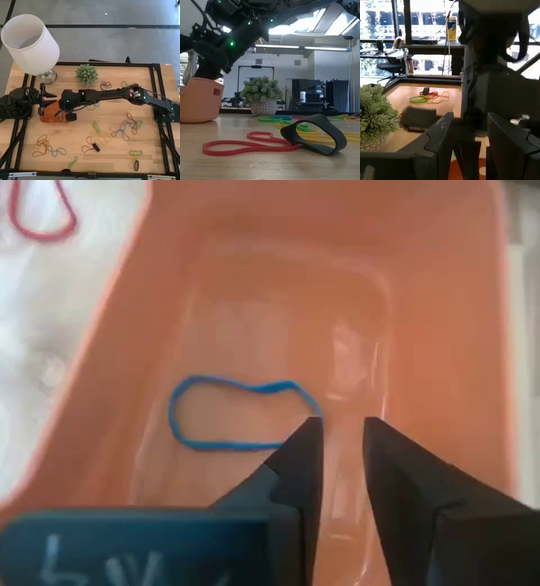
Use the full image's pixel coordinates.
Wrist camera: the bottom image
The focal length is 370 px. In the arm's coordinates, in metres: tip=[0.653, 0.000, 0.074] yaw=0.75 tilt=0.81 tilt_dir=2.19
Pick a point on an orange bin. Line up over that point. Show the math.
Orange bin: pixel (440, 349)
Going straight down, the gripper lands at: (308, 485)
Gap right in the picture ≈ 0.053 m
Gap up in the picture ≈ 0.054 m
Picture right, in the arm's axes = (cos(yaw), sin(yaw)) = (cos(0.75), sin(0.75)) = (0.732, 0.682)
Picture up, in the arm's axes = (-sin(yaw), cos(yaw)) = (-0.682, 0.732)
Move = gap right × picture right + gap up × picture up = 0.053 × (0.732, 0.682) + 0.054 × (-0.682, 0.732) = (0.002, 0.076) m
Goal = tip + move = (0.653, 0.000) + (0.002, 0.076) = (0.655, 0.076) m
Distance to move = √(0.002² + 0.076²) = 0.076 m
Lined up to begin with (within 0.02 m)? 0.076 ≥ 0.02, so no
